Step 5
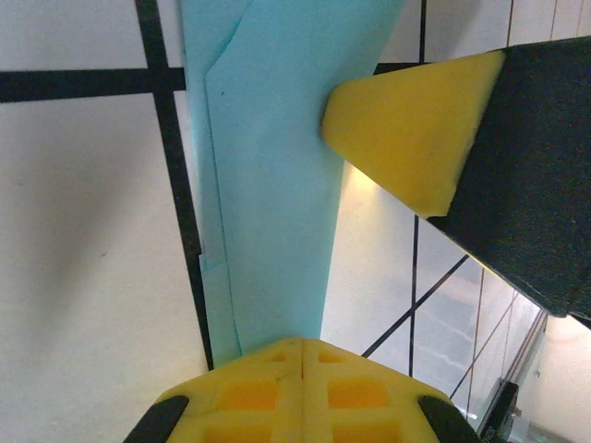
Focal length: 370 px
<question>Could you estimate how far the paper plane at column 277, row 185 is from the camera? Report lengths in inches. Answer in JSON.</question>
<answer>{"result_in": 3.5}</answer>
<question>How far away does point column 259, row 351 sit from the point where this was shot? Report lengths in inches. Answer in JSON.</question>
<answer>{"result_in": 3.2}</answer>
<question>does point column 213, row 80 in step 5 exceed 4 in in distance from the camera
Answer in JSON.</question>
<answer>{"result": false}</answer>
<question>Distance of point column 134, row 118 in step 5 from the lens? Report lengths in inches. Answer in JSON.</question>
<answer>{"result_in": 2.4}</answer>
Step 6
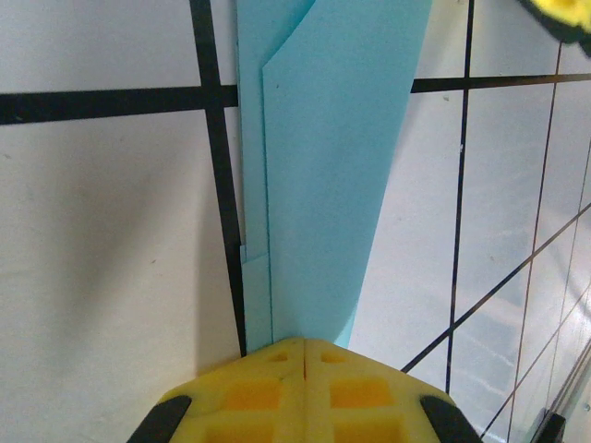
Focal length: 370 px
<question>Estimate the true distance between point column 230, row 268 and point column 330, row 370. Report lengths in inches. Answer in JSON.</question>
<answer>{"result_in": 1.1}</answer>
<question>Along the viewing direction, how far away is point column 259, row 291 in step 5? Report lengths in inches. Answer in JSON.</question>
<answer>{"result_in": 3.6}</answer>
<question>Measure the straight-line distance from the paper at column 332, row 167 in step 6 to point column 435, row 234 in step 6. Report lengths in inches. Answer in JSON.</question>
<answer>{"result_in": 2.5}</answer>
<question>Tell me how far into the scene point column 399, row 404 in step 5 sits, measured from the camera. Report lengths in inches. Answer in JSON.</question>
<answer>{"result_in": 2.4}</answer>
